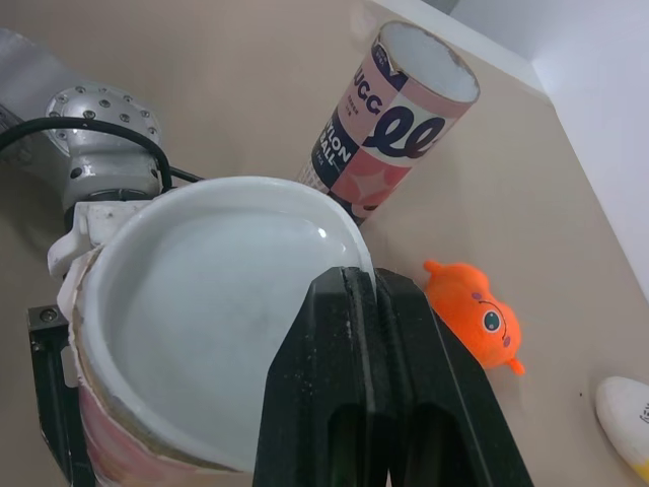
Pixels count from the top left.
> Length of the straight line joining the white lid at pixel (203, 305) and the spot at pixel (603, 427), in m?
0.393 m
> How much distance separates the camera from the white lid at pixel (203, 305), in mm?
100 mm
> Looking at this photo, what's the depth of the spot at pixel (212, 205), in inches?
4.1 in
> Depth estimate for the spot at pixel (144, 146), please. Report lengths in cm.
21.3 cm
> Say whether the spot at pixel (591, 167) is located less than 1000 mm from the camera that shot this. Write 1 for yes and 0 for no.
1
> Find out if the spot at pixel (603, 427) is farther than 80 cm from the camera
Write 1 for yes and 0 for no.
0
